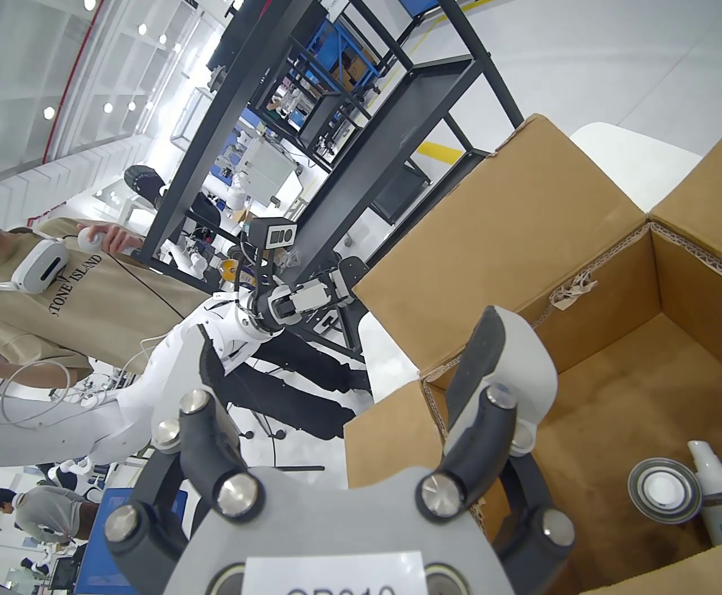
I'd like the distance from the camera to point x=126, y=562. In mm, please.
Approx. 55 mm
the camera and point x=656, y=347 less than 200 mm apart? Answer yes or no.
No
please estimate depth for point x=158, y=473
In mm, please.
Approx. 72 mm
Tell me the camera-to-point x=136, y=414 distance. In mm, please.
Approx. 432 mm
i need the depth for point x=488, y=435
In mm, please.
Approx. 68 mm
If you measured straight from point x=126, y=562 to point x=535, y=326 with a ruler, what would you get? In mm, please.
Approx. 296 mm
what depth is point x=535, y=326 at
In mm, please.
Approx. 253 mm
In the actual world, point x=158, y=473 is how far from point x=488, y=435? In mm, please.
Approx. 87 mm
